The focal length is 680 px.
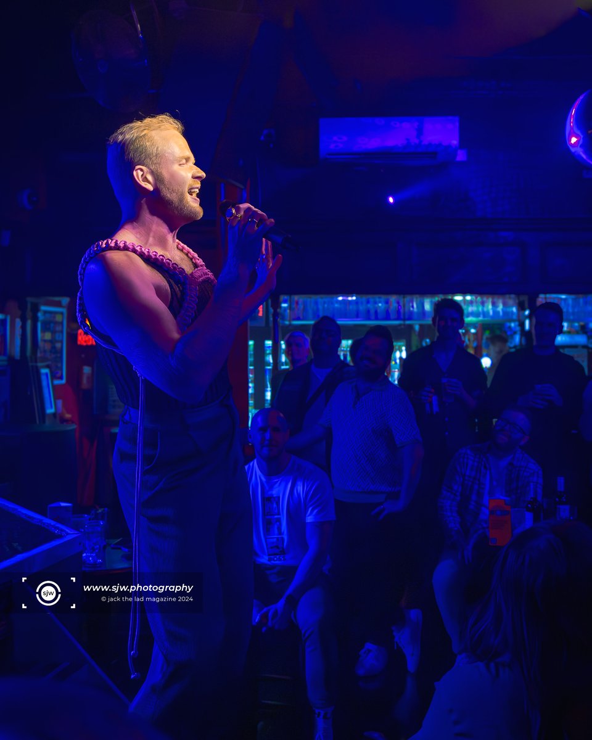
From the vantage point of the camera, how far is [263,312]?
6.07 m

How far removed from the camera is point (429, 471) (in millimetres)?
3787

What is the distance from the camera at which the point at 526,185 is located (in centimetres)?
513

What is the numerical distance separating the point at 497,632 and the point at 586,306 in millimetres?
4711

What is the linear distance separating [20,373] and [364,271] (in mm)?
2837

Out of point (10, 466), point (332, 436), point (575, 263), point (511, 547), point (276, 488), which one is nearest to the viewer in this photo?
point (511, 547)

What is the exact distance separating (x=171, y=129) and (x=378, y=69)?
3.97 m

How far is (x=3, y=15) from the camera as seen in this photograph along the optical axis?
141 inches

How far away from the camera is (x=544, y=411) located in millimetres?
3580

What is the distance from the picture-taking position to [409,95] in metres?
5.10

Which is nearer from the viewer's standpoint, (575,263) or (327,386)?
(327,386)

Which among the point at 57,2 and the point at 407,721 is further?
the point at 57,2

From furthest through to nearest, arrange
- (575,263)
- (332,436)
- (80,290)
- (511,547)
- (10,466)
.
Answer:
(575,263) > (10,466) > (332,436) > (511,547) > (80,290)

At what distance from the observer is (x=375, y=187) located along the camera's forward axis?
518 centimetres

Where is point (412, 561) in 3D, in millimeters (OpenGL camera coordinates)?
(510, -840, -2994)

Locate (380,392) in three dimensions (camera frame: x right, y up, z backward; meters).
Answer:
(0.41, -0.11, -3.32)

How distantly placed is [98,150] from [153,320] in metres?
4.56

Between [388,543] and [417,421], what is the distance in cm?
93

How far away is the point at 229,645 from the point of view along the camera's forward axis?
1122 mm

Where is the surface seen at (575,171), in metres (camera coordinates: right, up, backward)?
(2.08, 1.48, -5.09)

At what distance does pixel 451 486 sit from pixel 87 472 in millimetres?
3379

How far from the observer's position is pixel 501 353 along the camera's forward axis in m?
5.65
